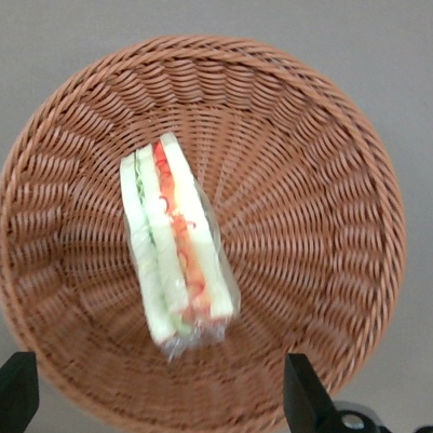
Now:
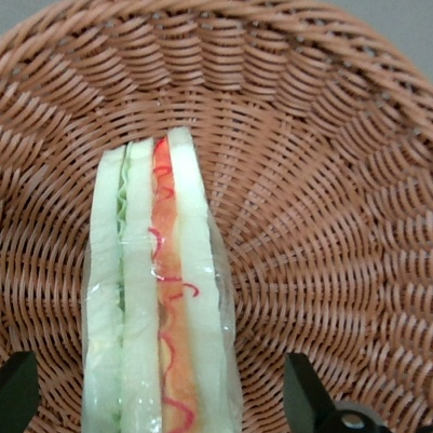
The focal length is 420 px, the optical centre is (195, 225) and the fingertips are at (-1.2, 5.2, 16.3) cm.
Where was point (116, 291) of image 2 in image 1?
[147, 233]
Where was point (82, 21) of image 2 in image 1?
[94, 80]
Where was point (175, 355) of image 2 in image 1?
[188, 260]
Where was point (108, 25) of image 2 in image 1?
[109, 79]
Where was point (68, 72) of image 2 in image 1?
[89, 113]
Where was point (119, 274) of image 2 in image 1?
[147, 225]
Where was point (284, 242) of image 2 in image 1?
[253, 194]
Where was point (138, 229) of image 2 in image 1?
[153, 198]
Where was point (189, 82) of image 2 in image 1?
[167, 102]
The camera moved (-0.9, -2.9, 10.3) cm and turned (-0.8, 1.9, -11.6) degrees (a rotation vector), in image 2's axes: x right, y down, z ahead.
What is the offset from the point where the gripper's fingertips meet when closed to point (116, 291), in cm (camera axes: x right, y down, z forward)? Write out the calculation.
Match in image 1: (147, 233)
Lens distortion: small
With the camera's turn undone = (147, 233) rotated by (0.8, -1.9, 11.6) degrees = (133, 216)
Disparity in y = 216 - 291 = -75 px
Pixels from centre = 216 - 225 = -9 px
Depth = (focal length * move down - pixels from centre * move ahead) / disparity = (420 * (-2.9) - (-9) * 10.3) / (-75) = (-1218 - (-92.7)) / (-75) = -1125.3 / (-75) = 15.0 cm
Right of the camera = (x - centre x) * depth / focal length = (116 - 195) * 15.0 / 420 = -2.8 cm
Down from the camera = (y - centre y) * depth / focal length = (291 - 225) * 15.0 / 420 = 2.4 cm
Offset = (right, down, depth) - fingertips = (-2.8, 2.4, 15.0) - (-1.2, 5.2, 16.3) = (-1.6, -2.8, -1.3) cm
Between the fingers? no
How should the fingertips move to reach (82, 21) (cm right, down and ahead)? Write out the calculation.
Match in image 1: (94, 80)
Lens distortion: small
With the camera's turn undone = (94, 80) rotated by (0.8, -1.9, 11.6) degrees = (111, 53)
Disparity in y = 53 - 21 = 32 px
Pixels from centre = 53 - 225 = -172 px
Depth = (focal length * move down - pixels from centre * move ahead) / disparity = (420 * (-2.9) - (-172) * 10.3) / 32 = (-1218 - (-1771.6)) / 32 = 553.6 / 32 = 17.3 cm
Right of the camera = (x - centre x) * depth / focal length = (82 - 195) * 17.3 / 420 = -4.7 cm
Down from the camera = (y - centre y) * depth / focal length = (21 - 225) * 17.3 / 420 = -8.4 cm
Offset = (right, down, depth) - fingertips = (-4.7, -8.4, 17.3) - (-1.2, 5.2, 16.3) = (-3.5, -13.6, 1.0) cm
Between the fingers? no
